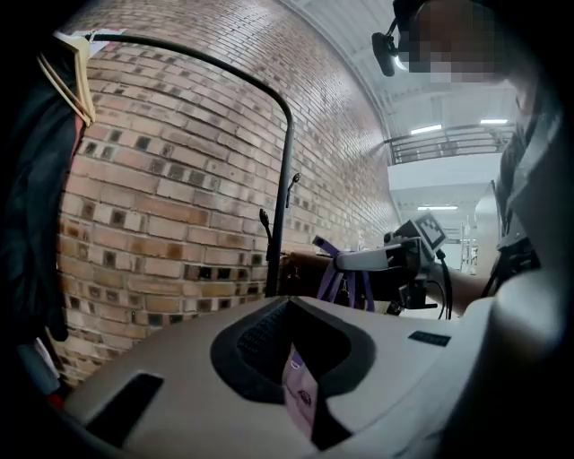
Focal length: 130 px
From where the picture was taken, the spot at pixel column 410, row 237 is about 0.171 metres away.
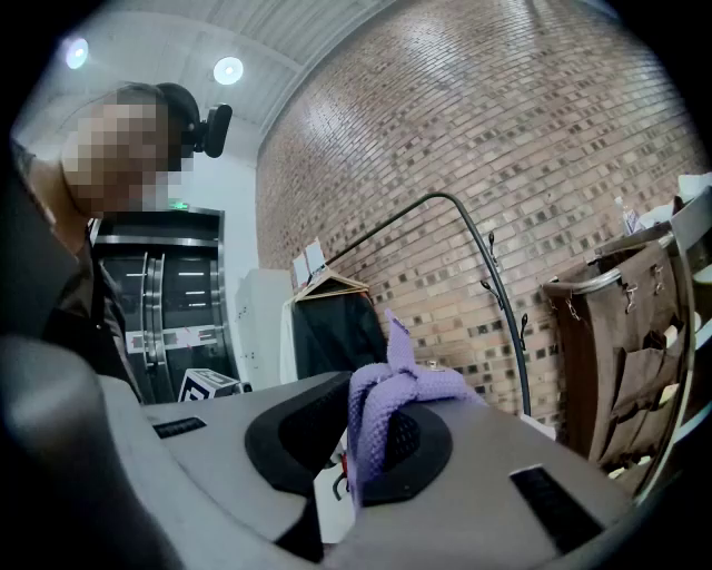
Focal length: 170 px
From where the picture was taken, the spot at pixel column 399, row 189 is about 0.904 metres away.
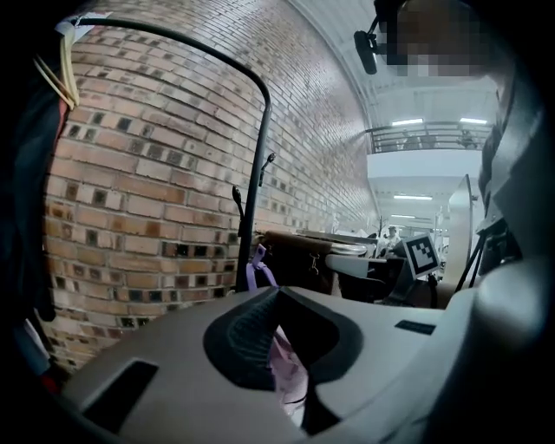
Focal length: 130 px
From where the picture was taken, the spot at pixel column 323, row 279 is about 0.342 metres away.
